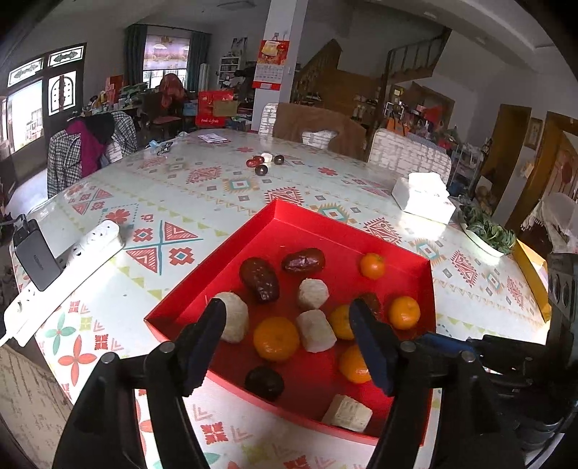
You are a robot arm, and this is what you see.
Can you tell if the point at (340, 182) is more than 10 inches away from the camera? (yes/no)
Yes.
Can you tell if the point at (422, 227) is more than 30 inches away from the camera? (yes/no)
No.
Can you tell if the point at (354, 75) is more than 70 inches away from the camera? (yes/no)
Yes.
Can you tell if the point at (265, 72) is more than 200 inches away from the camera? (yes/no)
No.
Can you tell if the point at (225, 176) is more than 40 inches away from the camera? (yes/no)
No.
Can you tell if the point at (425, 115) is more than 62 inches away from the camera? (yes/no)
Yes.
